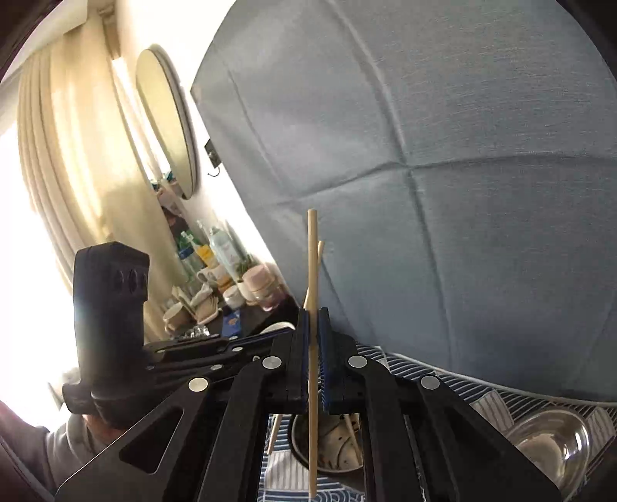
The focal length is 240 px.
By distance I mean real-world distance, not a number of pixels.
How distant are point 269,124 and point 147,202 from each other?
0.91m

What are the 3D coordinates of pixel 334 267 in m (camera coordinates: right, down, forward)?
(0.044, 0.016, 0.360)

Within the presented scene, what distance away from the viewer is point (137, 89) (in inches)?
29.25

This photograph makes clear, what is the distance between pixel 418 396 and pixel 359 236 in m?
0.23

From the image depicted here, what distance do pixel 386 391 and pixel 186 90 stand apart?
0.60 metres

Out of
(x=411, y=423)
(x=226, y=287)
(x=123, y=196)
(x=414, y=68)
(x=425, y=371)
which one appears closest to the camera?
(x=411, y=423)

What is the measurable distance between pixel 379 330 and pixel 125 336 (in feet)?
1.17

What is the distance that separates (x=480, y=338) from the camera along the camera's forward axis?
209 millimetres

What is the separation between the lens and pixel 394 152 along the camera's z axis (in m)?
0.18

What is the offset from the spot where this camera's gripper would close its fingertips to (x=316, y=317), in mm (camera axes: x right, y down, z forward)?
(4, -5, -11)

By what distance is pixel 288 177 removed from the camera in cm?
31.3

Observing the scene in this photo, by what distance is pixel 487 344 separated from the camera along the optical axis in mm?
204

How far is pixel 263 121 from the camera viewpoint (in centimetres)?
27.9

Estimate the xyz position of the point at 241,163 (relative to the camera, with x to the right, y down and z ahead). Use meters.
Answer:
(-0.115, -0.167, 0.392)

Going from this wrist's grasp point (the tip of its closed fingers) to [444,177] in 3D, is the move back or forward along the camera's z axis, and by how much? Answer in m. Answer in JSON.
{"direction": "forward", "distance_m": 0.029}

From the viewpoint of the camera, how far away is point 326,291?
426mm

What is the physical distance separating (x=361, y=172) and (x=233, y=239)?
0.52 meters

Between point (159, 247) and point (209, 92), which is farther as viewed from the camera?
point (159, 247)

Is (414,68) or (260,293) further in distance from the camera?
(260,293)

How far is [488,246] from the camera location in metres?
0.16

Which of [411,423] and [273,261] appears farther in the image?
[273,261]

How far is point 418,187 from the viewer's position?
0.598ft

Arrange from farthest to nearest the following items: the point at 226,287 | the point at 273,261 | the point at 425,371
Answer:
the point at 226,287, the point at 273,261, the point at 425,371

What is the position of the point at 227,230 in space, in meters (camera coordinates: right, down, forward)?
(-0.230, -0.076, 0.674)

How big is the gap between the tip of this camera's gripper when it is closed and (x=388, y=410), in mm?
77

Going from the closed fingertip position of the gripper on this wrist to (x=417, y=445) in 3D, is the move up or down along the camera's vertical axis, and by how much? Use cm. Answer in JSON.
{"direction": "down", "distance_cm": 2.2}

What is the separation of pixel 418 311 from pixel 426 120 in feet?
0.72
